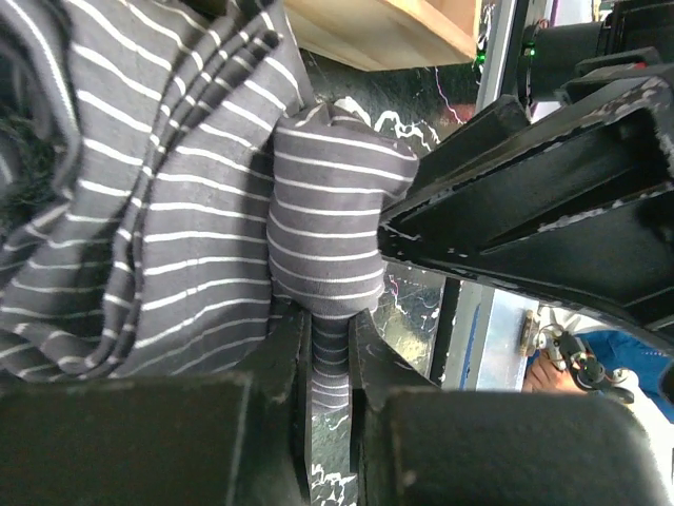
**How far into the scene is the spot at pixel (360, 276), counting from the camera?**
11.8 cm

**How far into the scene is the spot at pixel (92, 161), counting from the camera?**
7.8 cm

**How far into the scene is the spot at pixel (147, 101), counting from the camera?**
8.7 cm

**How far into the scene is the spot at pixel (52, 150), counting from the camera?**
8.6 cm

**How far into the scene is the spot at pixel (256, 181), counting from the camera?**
11.3 cm

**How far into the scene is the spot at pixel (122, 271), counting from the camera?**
8.7 cm

